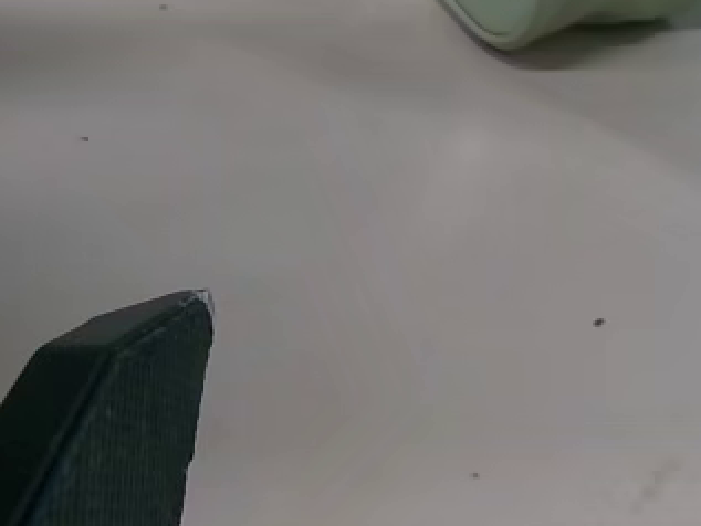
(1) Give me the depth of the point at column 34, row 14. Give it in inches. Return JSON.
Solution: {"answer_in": 13.8}
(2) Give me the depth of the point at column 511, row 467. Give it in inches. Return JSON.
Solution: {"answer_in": 7.7}
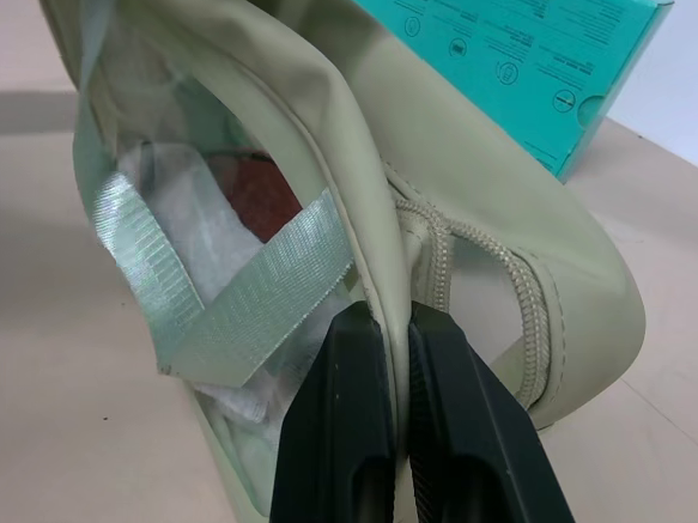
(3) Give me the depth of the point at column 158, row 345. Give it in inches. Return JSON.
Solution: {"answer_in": 6.0}
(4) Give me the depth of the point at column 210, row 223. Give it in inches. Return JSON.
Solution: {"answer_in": 6.5}
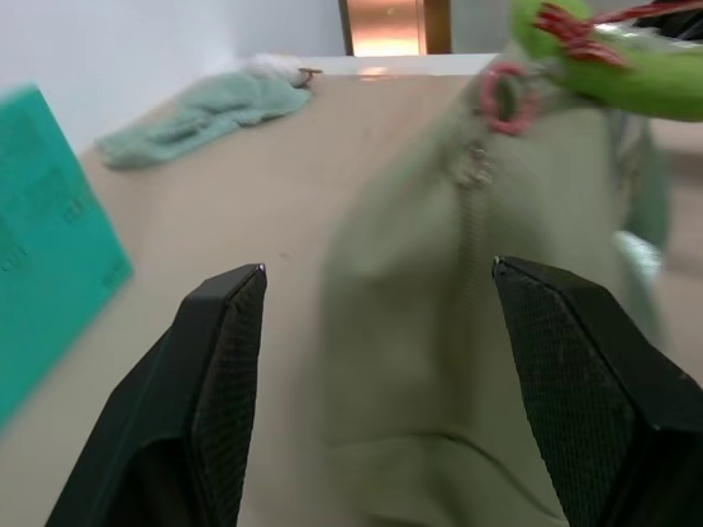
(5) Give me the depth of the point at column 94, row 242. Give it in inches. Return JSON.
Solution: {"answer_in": 13.9}
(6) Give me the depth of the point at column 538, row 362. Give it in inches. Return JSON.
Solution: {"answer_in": 3.3}
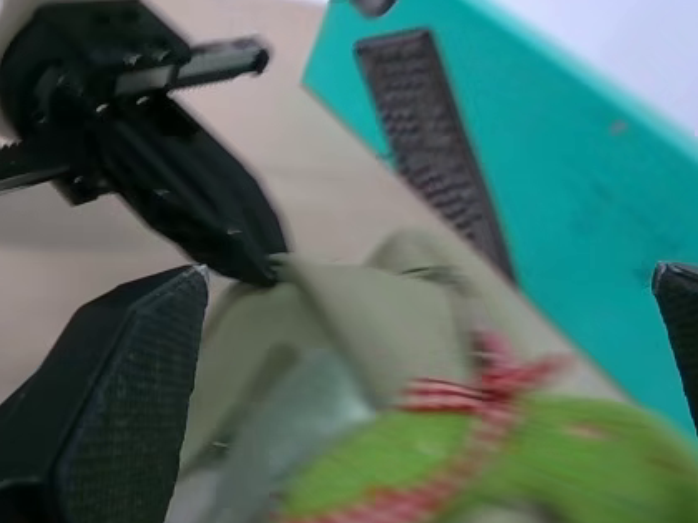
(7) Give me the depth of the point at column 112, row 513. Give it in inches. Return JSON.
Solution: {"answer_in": 2.7}
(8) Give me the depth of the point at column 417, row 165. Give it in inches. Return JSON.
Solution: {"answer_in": 20.7}
